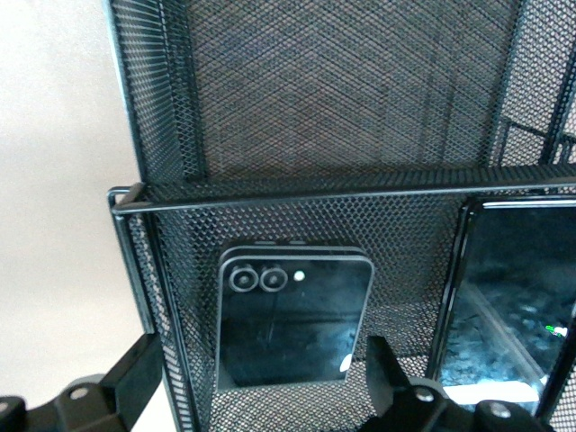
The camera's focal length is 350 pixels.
**Tell me if the small squarish black phone at 293,316 would slide into a 3 centimetres opening without touching the sides.**
No.

**Could you estimate how far the small squarish black phone at 293,316 is from the camera? Tell me briefly.**
17.1 centimetres from the camera.

**distance from camera to the long slim black phone at 514,297? Tell me briefly.**
About 18.7 centimetres.

